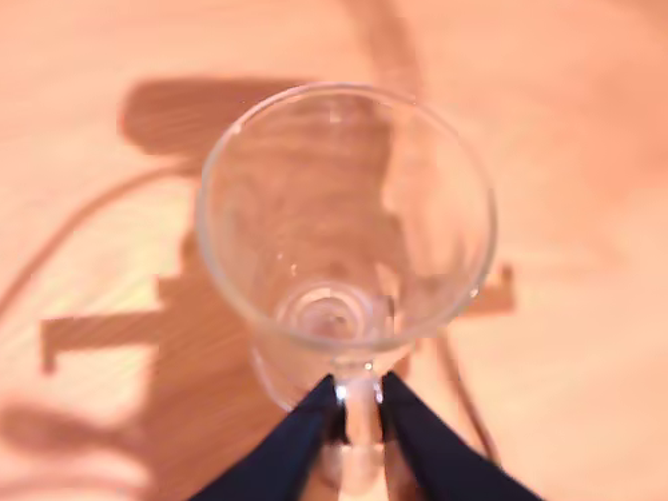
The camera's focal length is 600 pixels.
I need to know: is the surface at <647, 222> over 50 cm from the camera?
No.
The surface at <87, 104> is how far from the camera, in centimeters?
Approximately 24.8 cm.
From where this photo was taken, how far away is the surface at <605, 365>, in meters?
Approximately 0.265 m.
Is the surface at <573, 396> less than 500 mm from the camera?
Yes.
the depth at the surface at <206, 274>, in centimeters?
Approximately 24.4 cm.
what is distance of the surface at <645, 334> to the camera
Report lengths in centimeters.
Approximately 27.0 cm.
